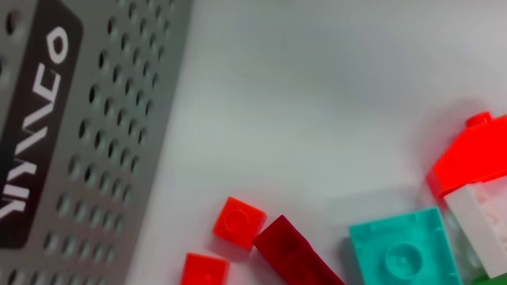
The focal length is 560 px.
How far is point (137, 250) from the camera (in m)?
0.221
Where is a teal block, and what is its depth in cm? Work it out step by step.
Pixel: (403, 260)
Edges: (360, 272), (452, 251)
Size in pixels = √((452 - 360)² + (272 - 251)²) = 94 px
Actual size ≈ 3.1 cm
Distance from the camera = focal length × actual size / size in pixels = 560 × 3.1 / 94 = 18.5 cm
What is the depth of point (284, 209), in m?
0.218
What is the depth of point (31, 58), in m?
0.123
